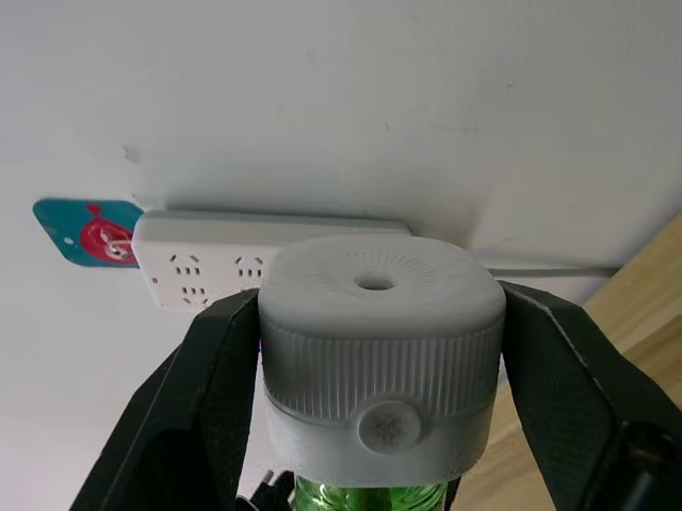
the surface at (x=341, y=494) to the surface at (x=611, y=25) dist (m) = 0.219
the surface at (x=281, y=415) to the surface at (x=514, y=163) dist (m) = 0.208
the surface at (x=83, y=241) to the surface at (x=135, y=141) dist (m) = 0.100
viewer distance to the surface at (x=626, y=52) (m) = 0.193
